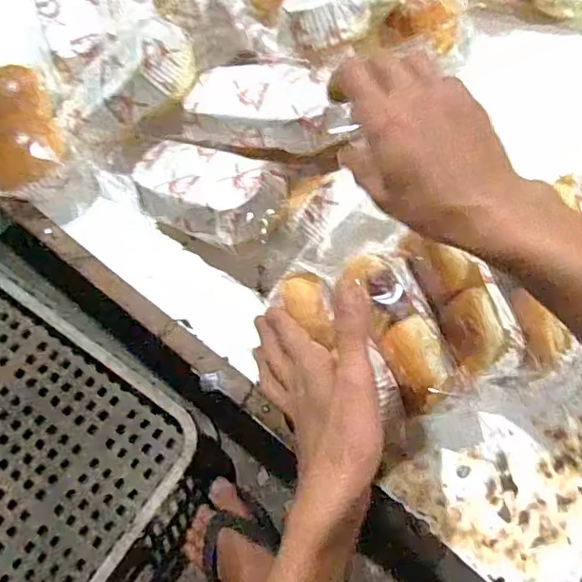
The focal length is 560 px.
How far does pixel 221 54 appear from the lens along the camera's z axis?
0.546 m

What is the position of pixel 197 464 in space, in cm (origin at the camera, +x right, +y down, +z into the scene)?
(-11.0, 21.7, 73.0)

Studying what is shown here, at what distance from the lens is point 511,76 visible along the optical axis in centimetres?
52.5

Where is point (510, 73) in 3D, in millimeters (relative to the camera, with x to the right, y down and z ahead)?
(221, -218, 524)

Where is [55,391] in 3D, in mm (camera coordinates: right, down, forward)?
(-301, 130, 789)

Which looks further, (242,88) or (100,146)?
(100,146)

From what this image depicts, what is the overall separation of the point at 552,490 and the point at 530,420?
53mm

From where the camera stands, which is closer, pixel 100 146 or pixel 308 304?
pixel 308 304

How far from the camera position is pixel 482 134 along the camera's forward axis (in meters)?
0.303

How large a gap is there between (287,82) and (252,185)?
0.303 ft

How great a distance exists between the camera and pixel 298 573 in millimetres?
287

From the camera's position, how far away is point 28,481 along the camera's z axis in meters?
0.763

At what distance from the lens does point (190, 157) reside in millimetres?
474

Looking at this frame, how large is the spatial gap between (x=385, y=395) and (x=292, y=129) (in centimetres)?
21.7

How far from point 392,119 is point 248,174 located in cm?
15.5

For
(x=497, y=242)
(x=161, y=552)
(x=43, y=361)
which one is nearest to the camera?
(x=497, y=242)

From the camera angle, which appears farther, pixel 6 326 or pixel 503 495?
pixel 6 326

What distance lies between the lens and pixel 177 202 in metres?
0.459

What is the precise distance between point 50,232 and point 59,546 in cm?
43.4

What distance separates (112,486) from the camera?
0.747 m

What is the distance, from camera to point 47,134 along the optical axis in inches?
20.55

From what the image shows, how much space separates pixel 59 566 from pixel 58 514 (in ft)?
0.193

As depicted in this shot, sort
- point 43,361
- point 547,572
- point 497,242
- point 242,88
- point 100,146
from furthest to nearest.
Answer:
point 43,361 → point 100,146 → point 242,88 → point 547,572 → point 497,242
